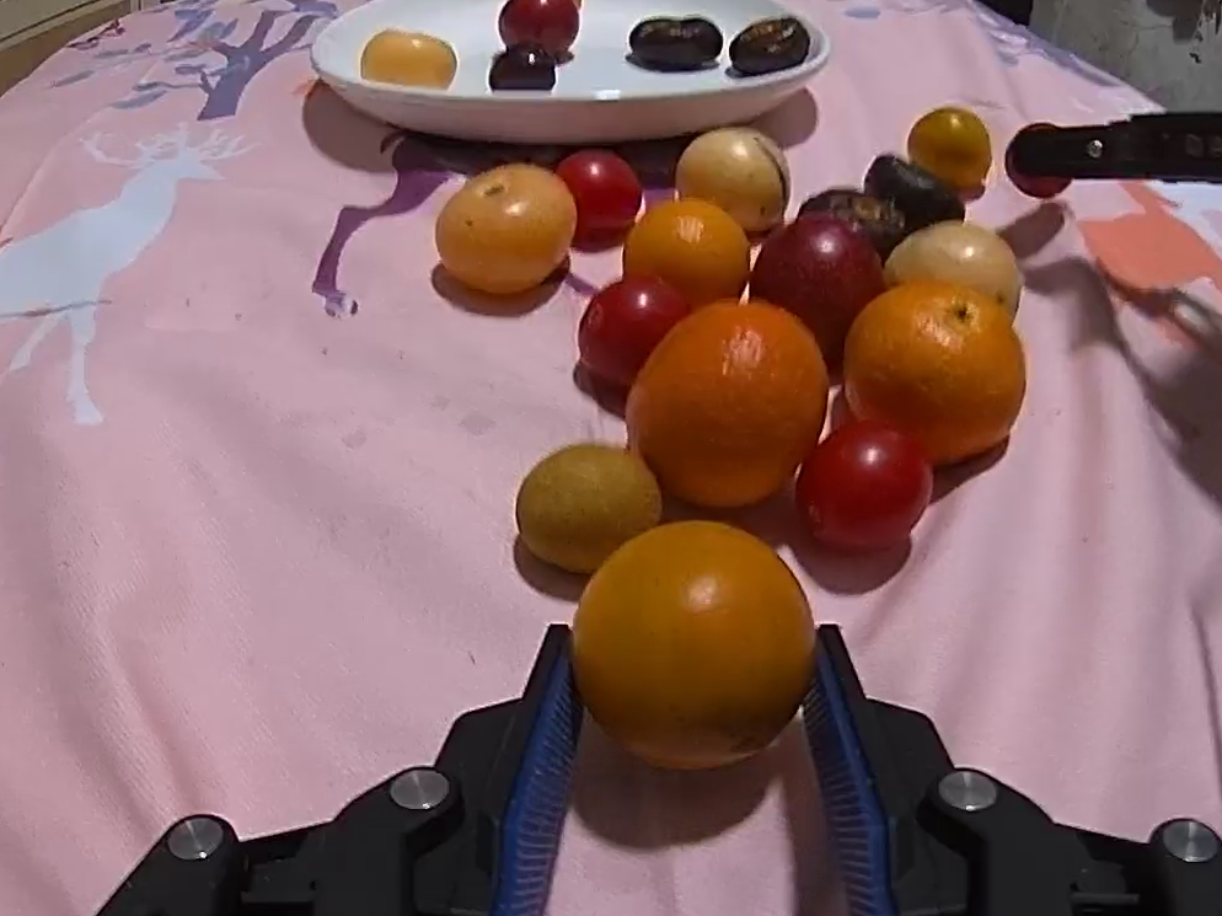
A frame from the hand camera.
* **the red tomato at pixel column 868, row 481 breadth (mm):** 26
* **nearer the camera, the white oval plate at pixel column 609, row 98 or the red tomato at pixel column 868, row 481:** red tomato
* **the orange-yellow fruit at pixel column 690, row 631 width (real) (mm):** 35
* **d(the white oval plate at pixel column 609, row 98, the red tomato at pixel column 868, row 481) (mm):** 174
